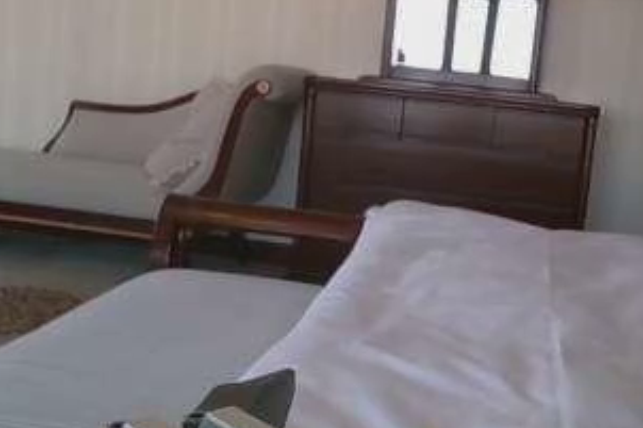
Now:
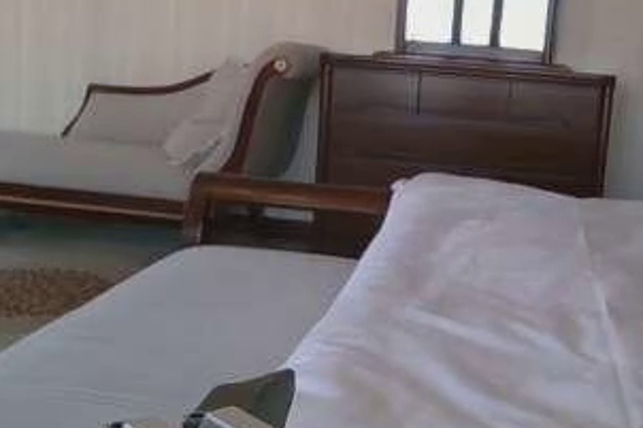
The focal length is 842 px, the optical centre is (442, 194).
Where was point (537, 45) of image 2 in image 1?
[524, 74]
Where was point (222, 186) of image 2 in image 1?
[193, 209]
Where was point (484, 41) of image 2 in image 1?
[473, 68]
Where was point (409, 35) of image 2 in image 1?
[396, 60]
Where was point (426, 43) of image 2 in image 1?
[414, 69]
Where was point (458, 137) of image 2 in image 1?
[441, 163]
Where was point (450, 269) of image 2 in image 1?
[407, 302]
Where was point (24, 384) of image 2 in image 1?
out of view
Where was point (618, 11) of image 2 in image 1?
[605, 42]
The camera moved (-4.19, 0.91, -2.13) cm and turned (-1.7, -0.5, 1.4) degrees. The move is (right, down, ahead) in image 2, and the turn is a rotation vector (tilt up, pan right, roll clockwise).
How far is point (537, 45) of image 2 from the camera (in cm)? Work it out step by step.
Same point in image 1: (524, 74)
Lens distortion: small
Without the rotation = (524, 74) rotated by (1.7, 0.5, -1.4) degrees = (529, 46)
Parallax in x = 529 - 537 = -8 px, too small to triangulate
Depth ~ 369.3 cm
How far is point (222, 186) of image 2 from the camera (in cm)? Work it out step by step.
Same point in image 1: (193, 209)
Lens distortion: small
Without the rotation = (193, 209) rotated by (1.7, 0.5, -1.4) degrees = (201, 190)
Parallax in x = 201 - 222 = -21 px
Pixels from centre = 201 - 442 = -241 px
Depth = (focal length * move right - pixels from centre * move ahead) / parallax = (842 * (-4.19) - (-241) * (-2.13)) / (-21) = (-3527.98 - 513.33) / (-21) = -4041.31 / (-21) = 192.4 cm
